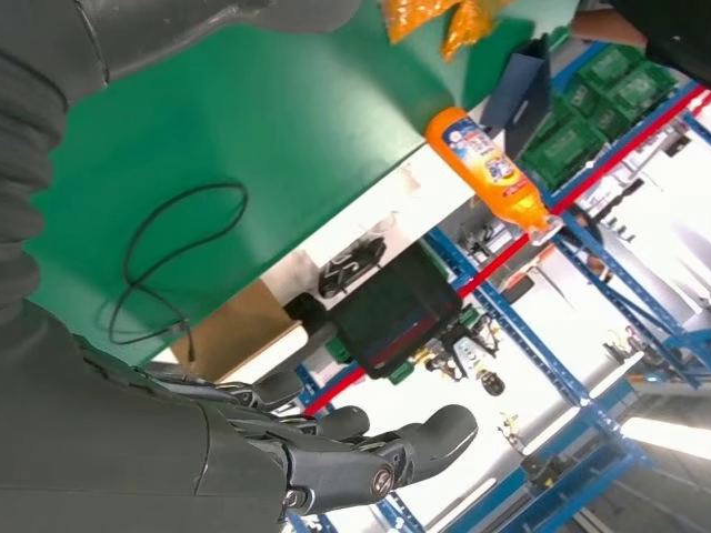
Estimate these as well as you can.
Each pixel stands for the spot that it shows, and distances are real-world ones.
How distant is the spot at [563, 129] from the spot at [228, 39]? 227 cm
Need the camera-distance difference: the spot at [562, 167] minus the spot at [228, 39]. 186 cm
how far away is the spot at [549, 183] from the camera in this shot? 229 cm
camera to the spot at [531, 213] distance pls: 73 cm
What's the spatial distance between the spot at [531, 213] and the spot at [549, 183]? 173 cm
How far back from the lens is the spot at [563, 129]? 233 cm
